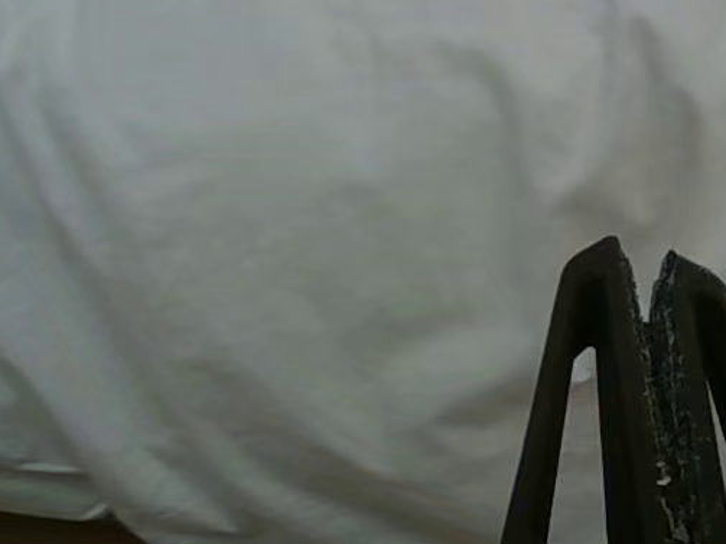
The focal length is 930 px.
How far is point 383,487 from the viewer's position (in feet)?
1.706

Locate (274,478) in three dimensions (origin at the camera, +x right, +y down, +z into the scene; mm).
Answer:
(-48, 118, 551)

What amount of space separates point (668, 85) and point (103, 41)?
28.2cm

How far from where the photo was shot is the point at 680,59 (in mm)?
409

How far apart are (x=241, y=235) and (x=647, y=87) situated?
211 millimetres

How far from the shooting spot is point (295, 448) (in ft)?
1.718

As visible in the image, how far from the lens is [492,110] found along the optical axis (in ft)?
1.444

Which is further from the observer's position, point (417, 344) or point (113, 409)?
point (113, 409)

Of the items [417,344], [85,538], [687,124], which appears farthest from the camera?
[85,538]

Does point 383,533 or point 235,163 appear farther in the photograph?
point 383,533

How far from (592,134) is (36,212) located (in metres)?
0.290

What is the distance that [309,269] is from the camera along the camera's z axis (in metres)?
0.481

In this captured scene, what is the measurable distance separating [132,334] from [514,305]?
0.675 feet

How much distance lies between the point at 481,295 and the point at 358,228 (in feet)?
0.222

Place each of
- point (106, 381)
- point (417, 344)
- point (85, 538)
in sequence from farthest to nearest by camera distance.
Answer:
point (85, 538) > point (106, 381) > point (417, 344)

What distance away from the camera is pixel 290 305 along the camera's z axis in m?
0.488

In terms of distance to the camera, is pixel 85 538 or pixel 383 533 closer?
pixel 383 533

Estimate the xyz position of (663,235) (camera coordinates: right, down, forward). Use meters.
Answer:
(0.141, -0.018, 0.425)

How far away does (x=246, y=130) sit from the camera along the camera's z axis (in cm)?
47.9

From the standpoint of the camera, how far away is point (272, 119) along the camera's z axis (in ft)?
1.560

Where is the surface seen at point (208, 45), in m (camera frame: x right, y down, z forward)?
(-0.071, -0.110, 0.492)

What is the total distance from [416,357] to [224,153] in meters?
0.136

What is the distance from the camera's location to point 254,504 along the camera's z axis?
0.562m
